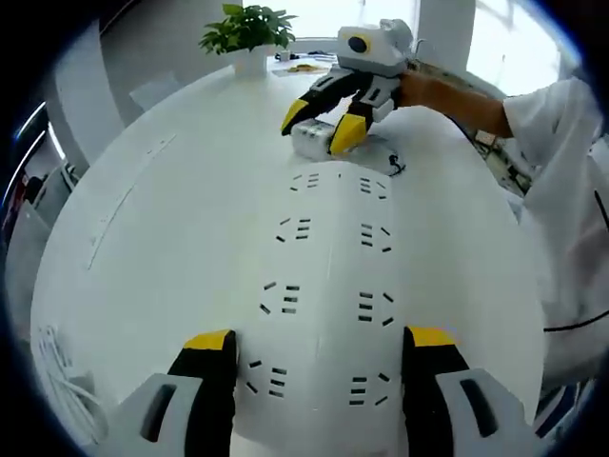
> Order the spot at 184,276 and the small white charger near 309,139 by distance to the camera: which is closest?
spot at 184,276
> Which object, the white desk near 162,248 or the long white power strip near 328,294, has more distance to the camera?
white desk
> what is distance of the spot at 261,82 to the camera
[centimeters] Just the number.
46.8
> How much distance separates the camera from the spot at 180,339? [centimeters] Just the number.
11.5
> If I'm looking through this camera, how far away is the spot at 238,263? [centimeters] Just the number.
15.0
